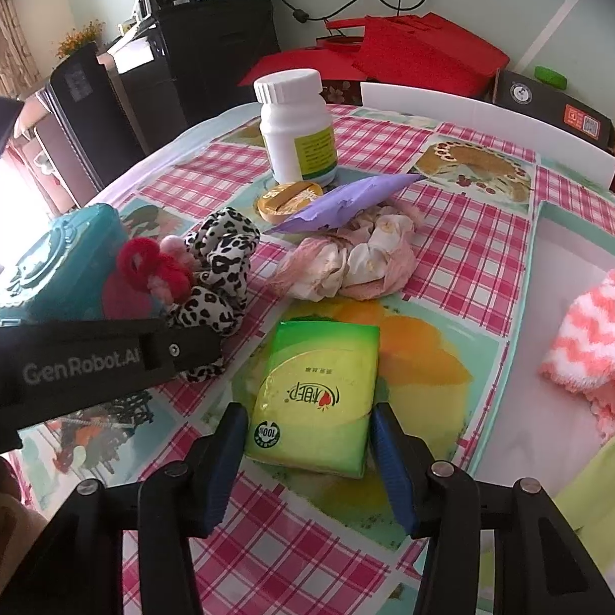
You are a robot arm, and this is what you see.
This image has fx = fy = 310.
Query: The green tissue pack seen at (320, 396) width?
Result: 4.6 cm
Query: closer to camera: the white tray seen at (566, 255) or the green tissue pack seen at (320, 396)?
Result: the green tissue pack
